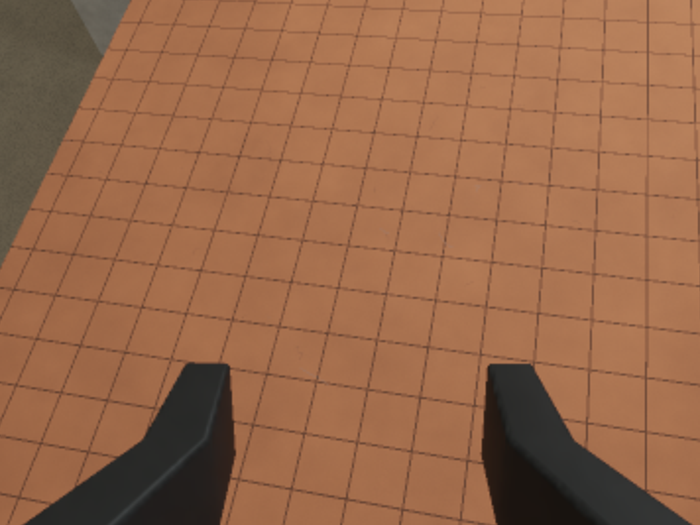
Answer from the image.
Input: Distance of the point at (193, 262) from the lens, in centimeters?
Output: approx. 51.5 cm
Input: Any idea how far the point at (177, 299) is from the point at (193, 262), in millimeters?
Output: approx. 27 mm
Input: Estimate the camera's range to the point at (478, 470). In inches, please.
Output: approx. 17.0 in
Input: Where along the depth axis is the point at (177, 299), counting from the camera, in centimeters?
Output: approx. 50.3 cm
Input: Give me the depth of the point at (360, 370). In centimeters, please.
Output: approx. 46.6 cm
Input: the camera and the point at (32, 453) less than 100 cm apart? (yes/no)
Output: yes
